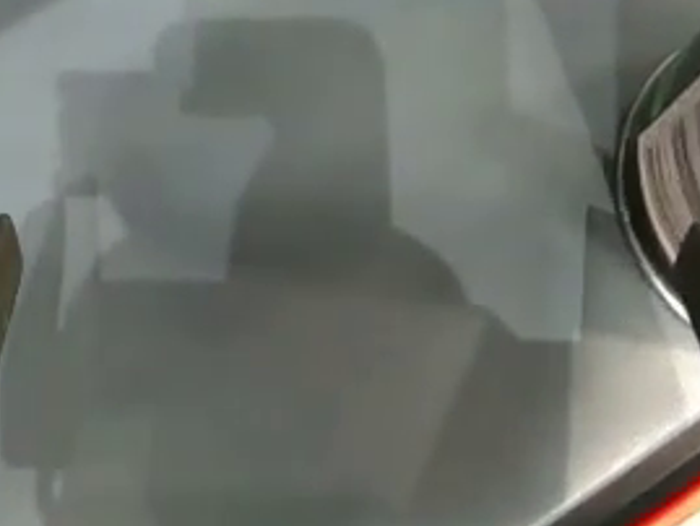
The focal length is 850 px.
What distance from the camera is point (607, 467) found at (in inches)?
6.15

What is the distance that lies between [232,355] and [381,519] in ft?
0.134

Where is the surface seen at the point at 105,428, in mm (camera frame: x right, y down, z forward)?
(-46, 31, 158)

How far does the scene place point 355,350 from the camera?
6.38 inches

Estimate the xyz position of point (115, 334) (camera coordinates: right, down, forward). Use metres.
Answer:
(-0.045, 0.014, 0.162)

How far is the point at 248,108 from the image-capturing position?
0.173m

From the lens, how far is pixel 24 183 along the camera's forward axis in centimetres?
16.9

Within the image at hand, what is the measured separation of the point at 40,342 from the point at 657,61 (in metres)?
0.134

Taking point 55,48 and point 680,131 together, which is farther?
point 55,48

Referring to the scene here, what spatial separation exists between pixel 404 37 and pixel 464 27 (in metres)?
0.012

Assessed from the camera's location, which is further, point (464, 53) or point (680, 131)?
point (464, 53)

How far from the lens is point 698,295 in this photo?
12.6 cm

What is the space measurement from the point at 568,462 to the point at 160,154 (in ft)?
0.322

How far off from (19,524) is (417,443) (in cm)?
7.5

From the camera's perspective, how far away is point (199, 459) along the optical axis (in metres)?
0.156

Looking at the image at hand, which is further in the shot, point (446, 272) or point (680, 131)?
point (446, 272)

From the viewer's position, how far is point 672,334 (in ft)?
0.533

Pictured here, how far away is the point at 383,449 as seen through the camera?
158 mm

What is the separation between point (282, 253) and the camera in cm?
16.6

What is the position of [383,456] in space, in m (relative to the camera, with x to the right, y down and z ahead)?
(0.006, 0.036, 0.157)

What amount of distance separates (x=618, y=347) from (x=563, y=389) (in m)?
0.013
